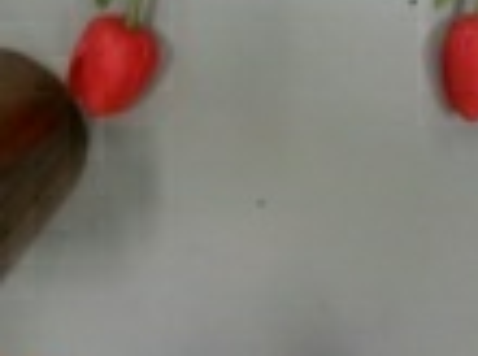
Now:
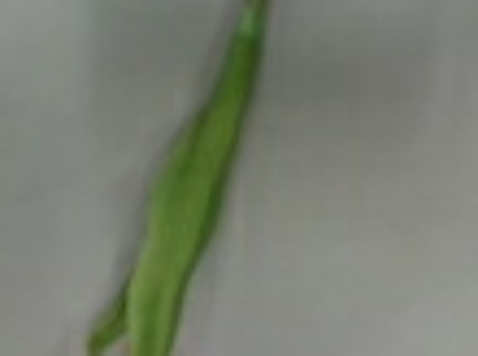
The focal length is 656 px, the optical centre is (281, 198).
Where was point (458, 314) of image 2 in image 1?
out of view
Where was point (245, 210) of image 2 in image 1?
out of view
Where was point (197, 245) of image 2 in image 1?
out of view
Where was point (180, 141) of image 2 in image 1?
out of view
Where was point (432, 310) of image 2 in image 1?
out of view
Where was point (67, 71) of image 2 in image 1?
out of view
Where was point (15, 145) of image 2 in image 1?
out of view
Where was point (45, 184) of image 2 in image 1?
out of view
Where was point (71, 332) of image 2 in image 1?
out of view
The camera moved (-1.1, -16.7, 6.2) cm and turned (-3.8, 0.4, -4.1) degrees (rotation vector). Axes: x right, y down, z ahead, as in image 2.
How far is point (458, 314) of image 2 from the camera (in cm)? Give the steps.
In image 1: out of view, so can't triangulate
Depth by eye ≈ 21.8 cm
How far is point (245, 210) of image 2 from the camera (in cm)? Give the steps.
In image 1: out of view, so can't triangulate
Depth by eye ≈ 20.4 cm
